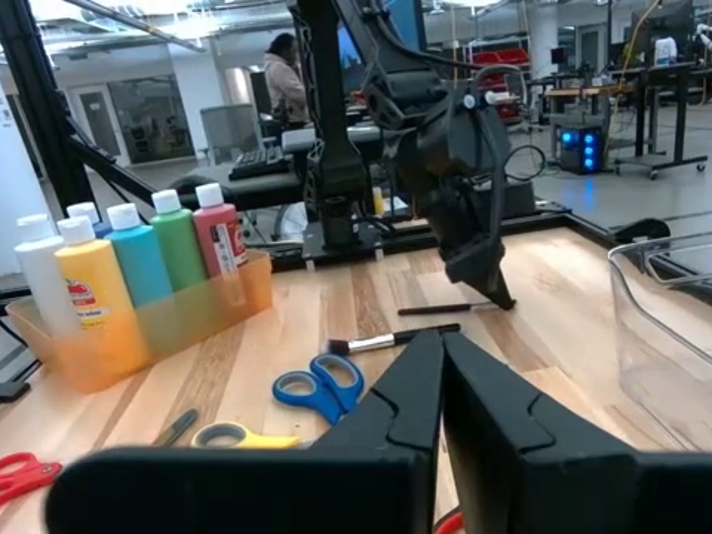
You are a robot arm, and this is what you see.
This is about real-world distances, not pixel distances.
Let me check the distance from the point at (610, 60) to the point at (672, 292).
About 191.0in.
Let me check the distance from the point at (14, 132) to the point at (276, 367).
About 158.7in.
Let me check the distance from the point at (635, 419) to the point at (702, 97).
About 269.7in.
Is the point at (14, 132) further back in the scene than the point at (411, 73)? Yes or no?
Yes.
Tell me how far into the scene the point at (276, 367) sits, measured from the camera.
About 19.3in.
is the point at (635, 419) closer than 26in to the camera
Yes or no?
Yes.
